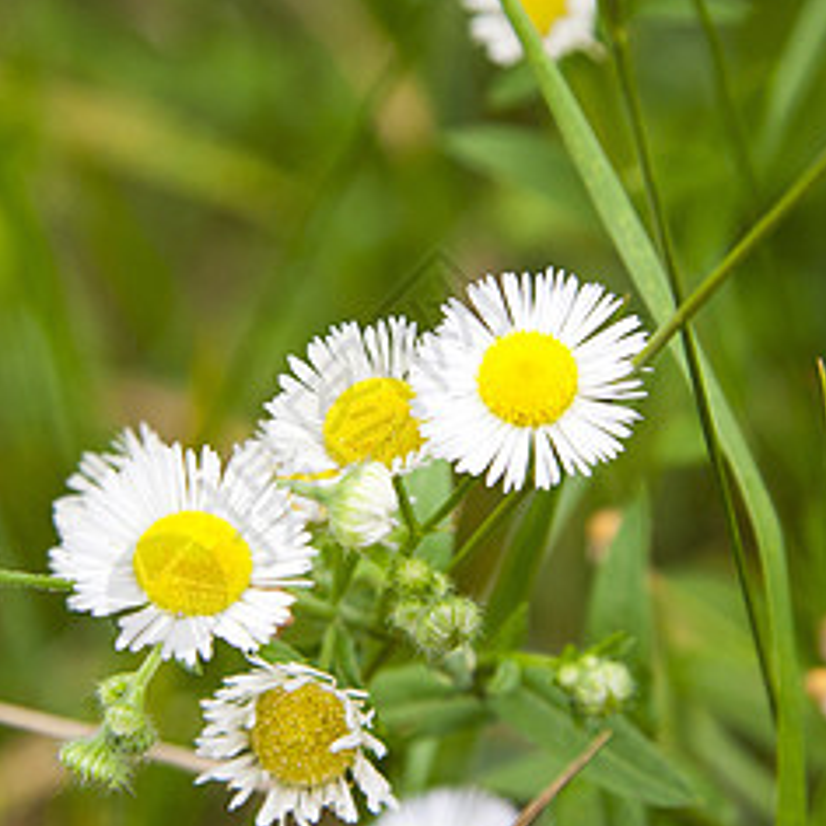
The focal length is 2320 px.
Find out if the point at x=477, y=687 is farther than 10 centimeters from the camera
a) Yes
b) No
a) Yes
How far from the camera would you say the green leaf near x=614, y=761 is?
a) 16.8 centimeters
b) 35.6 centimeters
a) 16.8 centimeters
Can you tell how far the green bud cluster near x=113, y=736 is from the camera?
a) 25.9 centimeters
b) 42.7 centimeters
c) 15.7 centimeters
c) 15.7 centimeters
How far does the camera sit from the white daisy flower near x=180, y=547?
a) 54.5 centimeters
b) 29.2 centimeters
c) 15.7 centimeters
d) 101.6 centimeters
c) 15.7 centimeters
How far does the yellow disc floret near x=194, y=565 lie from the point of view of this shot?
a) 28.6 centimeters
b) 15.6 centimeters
b) 15.6 centimeters
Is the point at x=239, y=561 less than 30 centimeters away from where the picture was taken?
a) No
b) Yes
b) Yes
